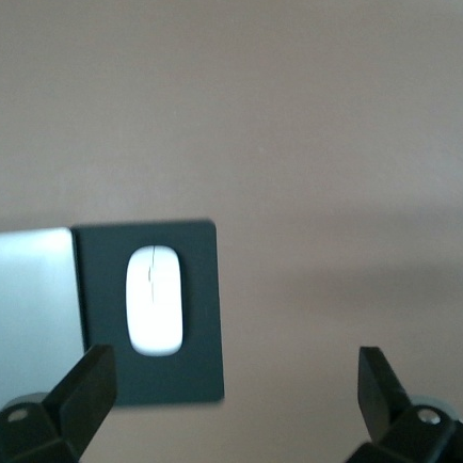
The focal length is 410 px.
What's the remaining forward stroke to the mouse at (154, 299), in millimeters? Digits only.
Answer: 279
Which side of the fingers is the mouse at (154, 299) on, and how far over, in millimeters? Digits only. Count right as positive.
Answer: -108
